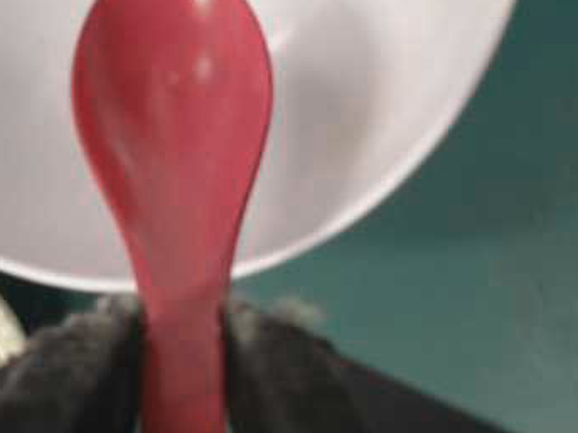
Please tell me the depth of the surface at <533, 128> as seen from the camera. In cm, please. Format: JSON
Answer: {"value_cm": 25.8}
distance the surface at <21, 206> and the surface at <16, 22>
In cm, please. Format: JSON
Answer: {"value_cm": 5.2}
Depth estimate for the surface at <16, 22>, please. In cm, please. Format: JSON
Answer: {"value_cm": 25.8}
Where along the depth axis is the surface at <326, 115>, counting from the camera? In cm, please. Format: JSON
Answer: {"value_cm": 23.4}
In this picture, how far from the camera is the surface at <385, 369>? In cm, please. Format: JSON
Answer: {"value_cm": 28.2}
Of the surface at <321, 233> and the surface at <21, 206>, which one is farther from the camera? Format: JSON
Answer: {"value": "surface at <21, 206>"}
For this image, determine the depth of the surface at <513, 339>. In cm, please. Format: JSON
Answer: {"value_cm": 27.6}
